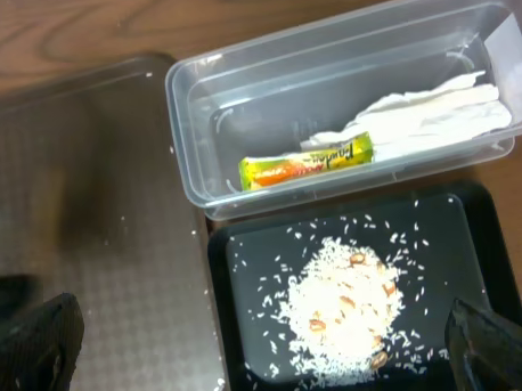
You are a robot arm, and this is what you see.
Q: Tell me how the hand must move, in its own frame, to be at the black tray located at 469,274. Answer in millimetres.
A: right by 203, down by 149 and forward by 223
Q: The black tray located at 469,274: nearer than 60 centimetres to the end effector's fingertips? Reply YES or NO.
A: YES
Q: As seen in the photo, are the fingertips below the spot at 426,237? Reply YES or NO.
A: YES
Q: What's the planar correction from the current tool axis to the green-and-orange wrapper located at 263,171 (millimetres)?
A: right by 3 and down by 63
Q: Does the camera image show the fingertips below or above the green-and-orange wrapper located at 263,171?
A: below
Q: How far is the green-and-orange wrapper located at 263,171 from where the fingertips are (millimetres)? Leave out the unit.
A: 282
